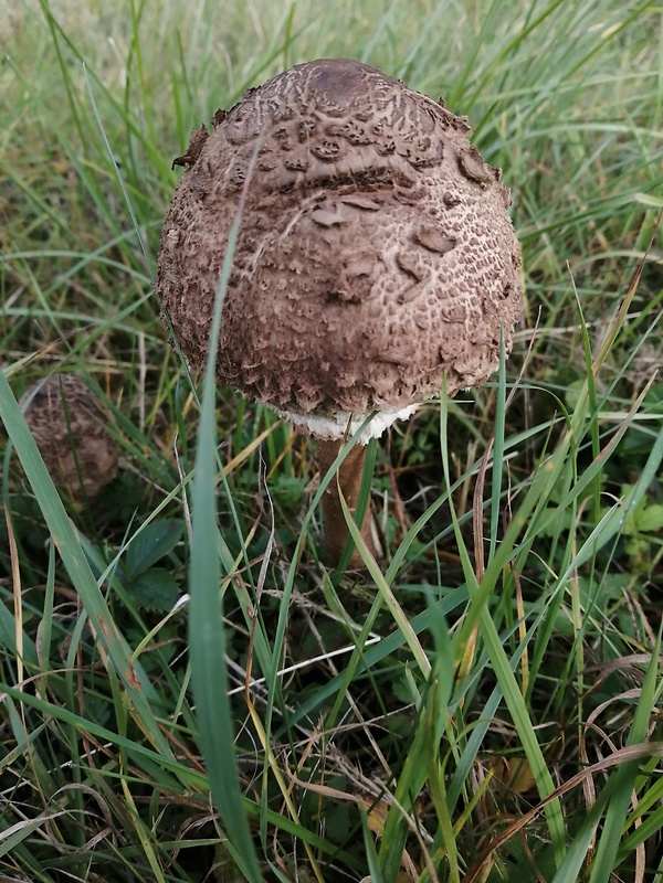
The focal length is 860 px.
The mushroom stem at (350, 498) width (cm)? 1.4 cm
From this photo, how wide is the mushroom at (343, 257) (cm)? 8.4 cm
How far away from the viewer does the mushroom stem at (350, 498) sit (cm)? 27.1 cm
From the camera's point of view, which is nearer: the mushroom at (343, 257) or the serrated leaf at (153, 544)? the mushroom
